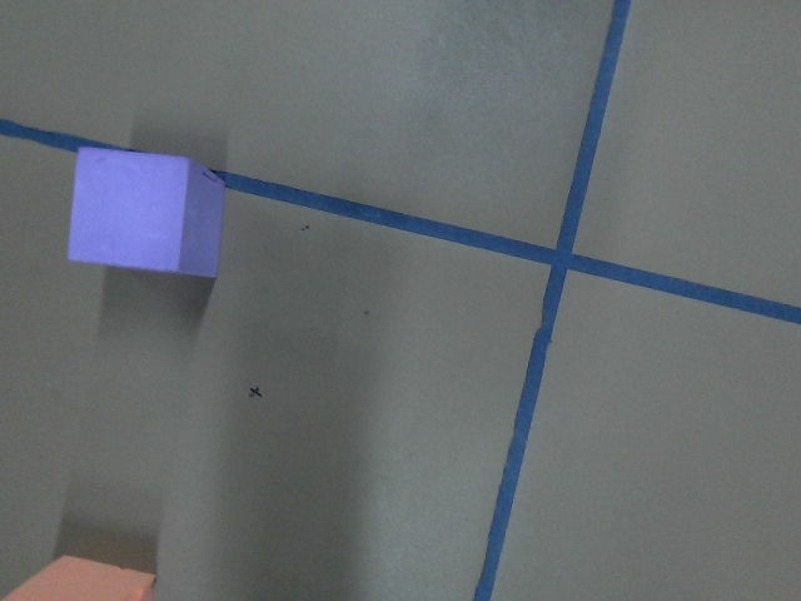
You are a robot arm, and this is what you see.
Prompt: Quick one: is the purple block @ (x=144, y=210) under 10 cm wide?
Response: yes

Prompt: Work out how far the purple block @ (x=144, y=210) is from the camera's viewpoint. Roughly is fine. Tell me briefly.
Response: Estimated at 30 cm.

